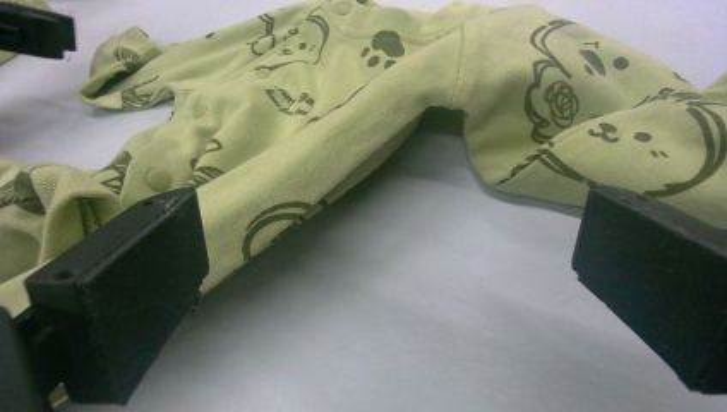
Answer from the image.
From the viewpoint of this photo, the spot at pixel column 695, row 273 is 62 millimeters away.
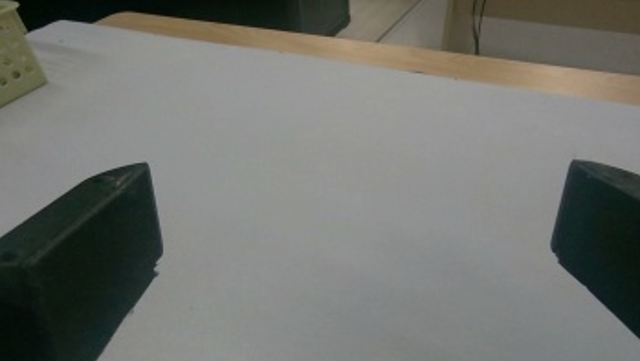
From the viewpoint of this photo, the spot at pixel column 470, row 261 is 231 millimeters away.
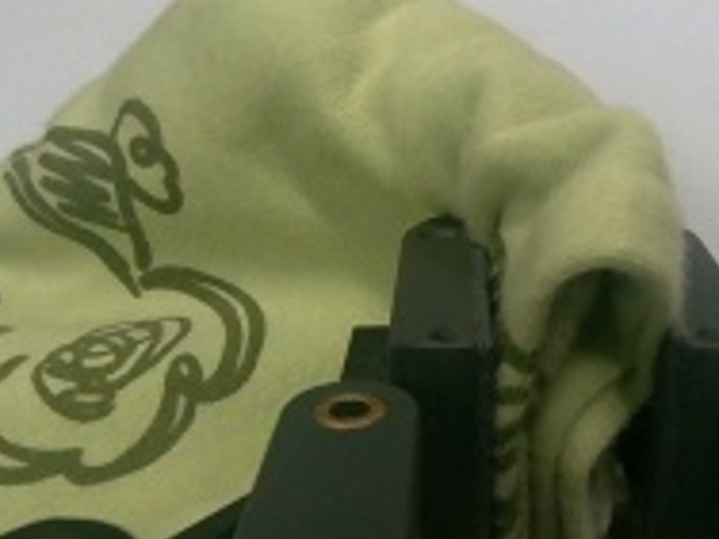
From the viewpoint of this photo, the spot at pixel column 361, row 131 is 125 millimeters away.
